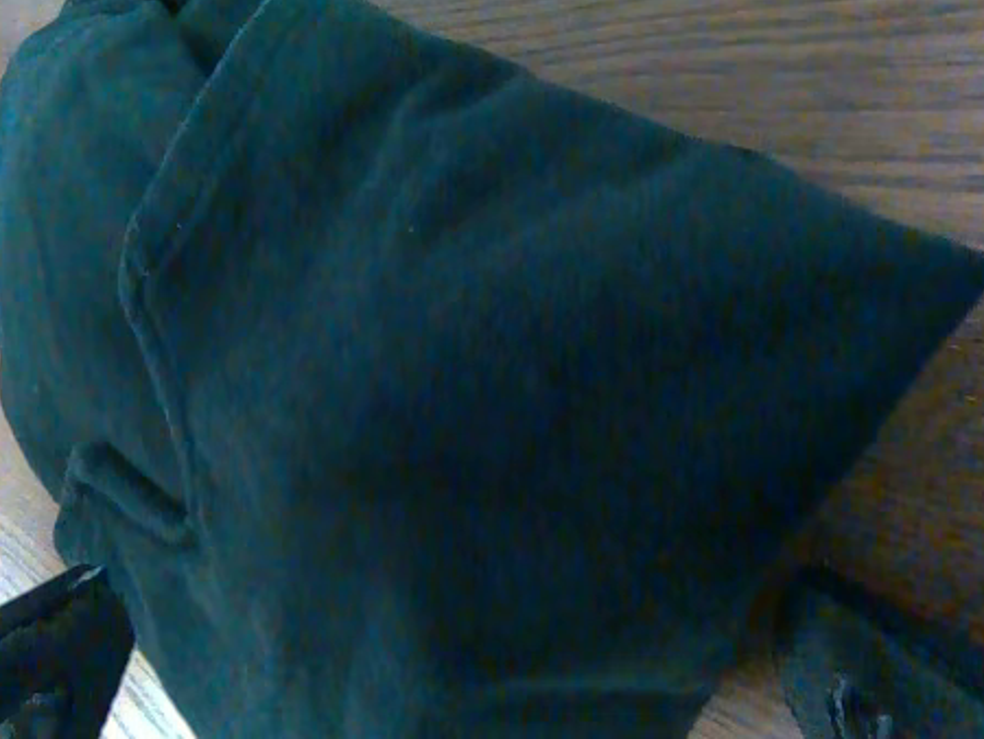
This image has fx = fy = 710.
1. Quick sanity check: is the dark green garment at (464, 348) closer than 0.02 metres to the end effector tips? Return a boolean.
False
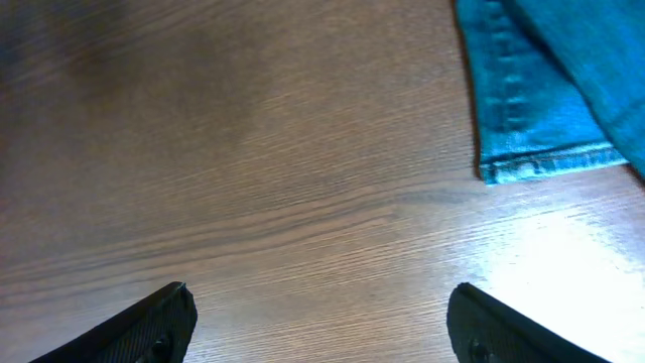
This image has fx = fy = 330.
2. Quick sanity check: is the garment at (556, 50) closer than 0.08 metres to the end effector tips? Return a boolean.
False
